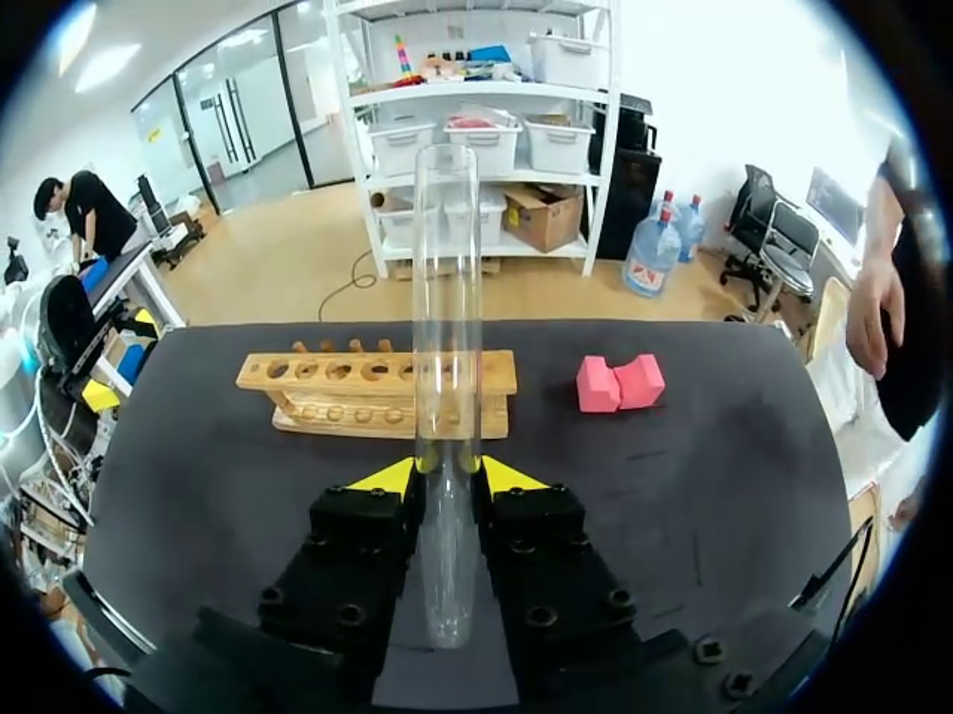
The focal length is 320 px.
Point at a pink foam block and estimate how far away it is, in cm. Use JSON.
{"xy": [641, 378], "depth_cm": 27.2}
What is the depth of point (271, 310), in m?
1.679
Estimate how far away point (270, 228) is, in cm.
243.1
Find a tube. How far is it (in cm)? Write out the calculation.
Position in the image: (448, 327)
Opposite edges: (416, 396), (480, 395)
Apparent span = sqrt((480 - 416)**2 + (396 - 395)**2) = 64 px
True span ~ 2.1 cm
Depth = focal length * true span / apparent span = 320 * 2.1 / 64 = 10.5 cm
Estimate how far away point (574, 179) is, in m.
1.210
